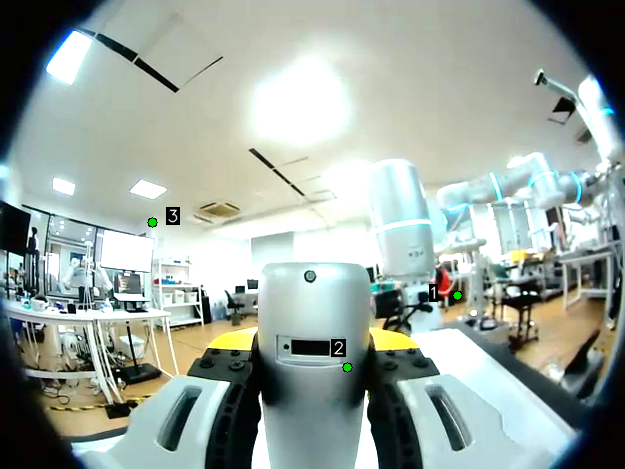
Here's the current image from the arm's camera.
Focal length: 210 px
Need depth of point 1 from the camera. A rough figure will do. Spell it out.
twelve feet
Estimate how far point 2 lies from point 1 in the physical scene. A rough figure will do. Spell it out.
sixteen feet
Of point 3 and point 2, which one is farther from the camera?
point 3
